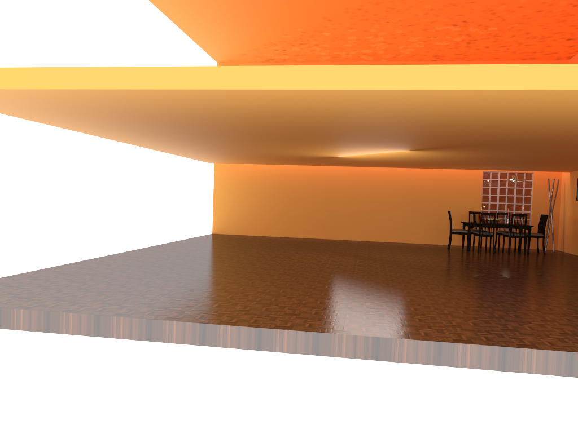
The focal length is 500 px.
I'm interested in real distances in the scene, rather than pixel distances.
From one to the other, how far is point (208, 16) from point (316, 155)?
3230 millimetres

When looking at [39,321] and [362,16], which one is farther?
[362,16]

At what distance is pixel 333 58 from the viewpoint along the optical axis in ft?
37.7

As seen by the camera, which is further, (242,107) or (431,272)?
(431,272)

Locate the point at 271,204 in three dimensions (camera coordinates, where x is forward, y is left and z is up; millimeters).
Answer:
(12137, 431, 294)

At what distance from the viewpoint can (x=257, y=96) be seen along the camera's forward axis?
3.83 metres

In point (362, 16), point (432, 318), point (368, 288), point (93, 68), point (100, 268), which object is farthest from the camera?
point (362, 16)

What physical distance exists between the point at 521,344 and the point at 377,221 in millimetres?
8367

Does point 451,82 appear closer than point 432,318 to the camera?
Yes

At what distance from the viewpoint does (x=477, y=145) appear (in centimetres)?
643

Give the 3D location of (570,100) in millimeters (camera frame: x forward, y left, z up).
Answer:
(3550, -1996, 827)

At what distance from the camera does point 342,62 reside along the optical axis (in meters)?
11.8

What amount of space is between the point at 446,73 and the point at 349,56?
8338 millimetres

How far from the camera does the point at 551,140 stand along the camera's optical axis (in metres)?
5.74

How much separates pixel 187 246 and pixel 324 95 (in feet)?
19.6

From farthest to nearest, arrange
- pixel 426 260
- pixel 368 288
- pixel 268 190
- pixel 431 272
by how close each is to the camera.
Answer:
pixel 268 190
pixel 426 260
pixel 431 272
pixel 368 288

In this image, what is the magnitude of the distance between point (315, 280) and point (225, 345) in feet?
7.54

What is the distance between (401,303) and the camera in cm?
467

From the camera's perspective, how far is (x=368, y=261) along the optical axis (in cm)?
779

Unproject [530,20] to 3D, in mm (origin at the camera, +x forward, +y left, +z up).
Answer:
(8726, -4207, 3419)

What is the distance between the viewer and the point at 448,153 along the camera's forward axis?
7.64 meters

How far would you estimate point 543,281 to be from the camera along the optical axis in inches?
253

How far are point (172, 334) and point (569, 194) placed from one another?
978cm
